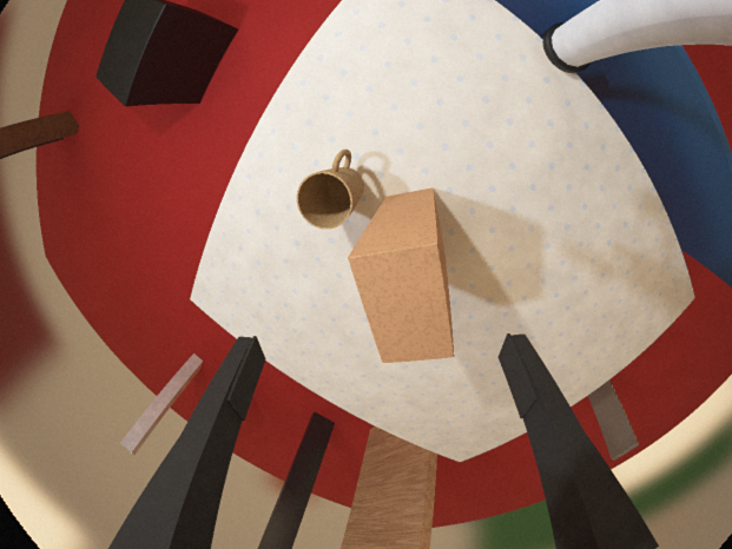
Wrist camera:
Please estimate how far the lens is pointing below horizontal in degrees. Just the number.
59
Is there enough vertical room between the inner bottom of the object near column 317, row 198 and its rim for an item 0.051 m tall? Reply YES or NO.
YES
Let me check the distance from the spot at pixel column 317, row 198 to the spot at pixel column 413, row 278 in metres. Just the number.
0.261
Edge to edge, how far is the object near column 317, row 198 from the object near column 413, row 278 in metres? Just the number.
0.033
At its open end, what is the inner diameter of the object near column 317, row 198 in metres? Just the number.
0.078
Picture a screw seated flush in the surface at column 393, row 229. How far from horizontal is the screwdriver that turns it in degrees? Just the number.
0
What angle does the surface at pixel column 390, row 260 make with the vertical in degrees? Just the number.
90
